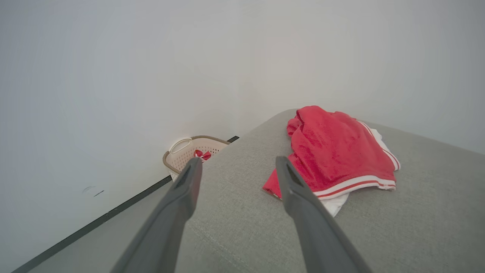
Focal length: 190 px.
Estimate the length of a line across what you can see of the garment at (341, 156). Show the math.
Real span: about 16.6 cm
Edges: (306, 106), (362, 187)
Apparent span = sqrt((362 - 306)^2 + (187 - 106)^2) = 98 px
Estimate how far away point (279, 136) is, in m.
0.44
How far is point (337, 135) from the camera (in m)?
0.30
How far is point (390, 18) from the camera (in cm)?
49.0
